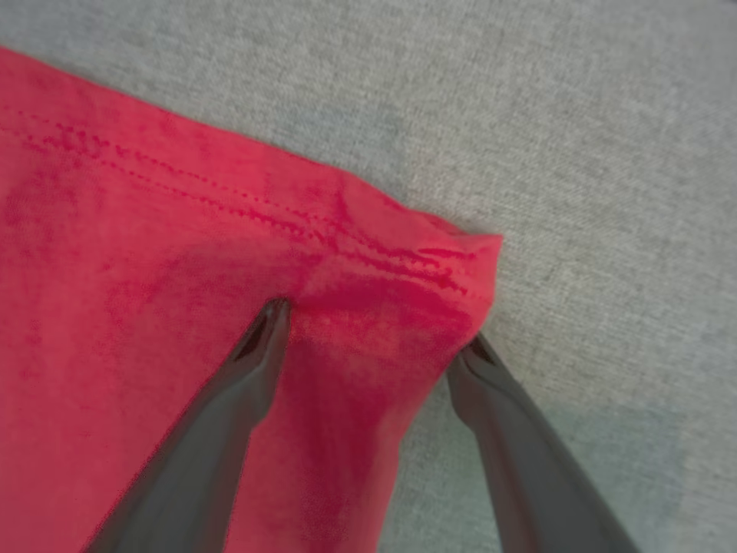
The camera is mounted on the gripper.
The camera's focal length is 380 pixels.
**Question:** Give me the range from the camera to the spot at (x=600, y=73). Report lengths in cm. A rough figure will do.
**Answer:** 8 cm.

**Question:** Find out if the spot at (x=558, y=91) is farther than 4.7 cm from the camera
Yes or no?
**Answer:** Yes.

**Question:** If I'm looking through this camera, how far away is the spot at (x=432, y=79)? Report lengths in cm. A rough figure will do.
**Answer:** 9 cm.

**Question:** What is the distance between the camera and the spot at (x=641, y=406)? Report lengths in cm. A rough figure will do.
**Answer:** 9 cm.

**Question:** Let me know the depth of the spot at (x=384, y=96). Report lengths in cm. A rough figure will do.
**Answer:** 9 cm.

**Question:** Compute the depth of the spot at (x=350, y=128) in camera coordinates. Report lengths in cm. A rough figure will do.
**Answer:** 9 cm.

